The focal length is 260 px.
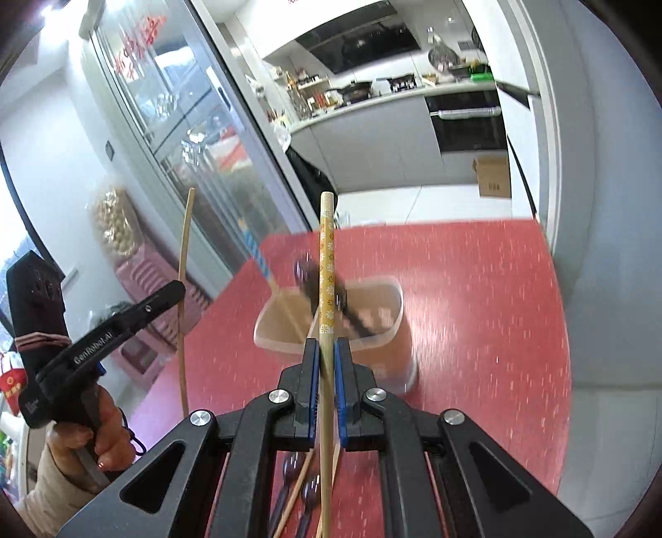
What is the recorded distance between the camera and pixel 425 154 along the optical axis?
5.429 feet

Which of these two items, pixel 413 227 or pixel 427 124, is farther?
pixel 427 124

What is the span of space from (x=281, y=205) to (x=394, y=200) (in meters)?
1.416

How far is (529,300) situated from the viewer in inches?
10.99

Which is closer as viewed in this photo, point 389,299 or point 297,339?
point 389,299

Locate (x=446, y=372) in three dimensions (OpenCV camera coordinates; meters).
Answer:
(0.151, 0.111, 0.276)

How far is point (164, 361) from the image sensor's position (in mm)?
1373

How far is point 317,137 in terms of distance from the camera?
2.008 m

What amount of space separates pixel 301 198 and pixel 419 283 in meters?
0.450

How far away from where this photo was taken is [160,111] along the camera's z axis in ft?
2.079

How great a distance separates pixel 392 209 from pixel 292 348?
1.757 m

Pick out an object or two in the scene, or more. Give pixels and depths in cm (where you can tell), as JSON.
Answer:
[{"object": "yellow flowered chopstick", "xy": [326, 269], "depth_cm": 13.6}, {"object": "kitchen counter", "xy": [393, 95], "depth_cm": 141.8}, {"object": "blue patterned chopstick", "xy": [257, 257]}, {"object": "beige utensil holder", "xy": [372, 306], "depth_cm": 27.9}]

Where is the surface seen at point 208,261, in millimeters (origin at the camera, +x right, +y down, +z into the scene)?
(-617, -113, 1256)

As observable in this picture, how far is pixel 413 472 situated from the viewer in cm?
4.5

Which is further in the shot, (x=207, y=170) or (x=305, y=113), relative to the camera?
(x=305, y=113)

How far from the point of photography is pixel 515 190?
876 millimetres

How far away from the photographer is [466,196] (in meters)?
1.530

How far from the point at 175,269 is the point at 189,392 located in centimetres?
125.8
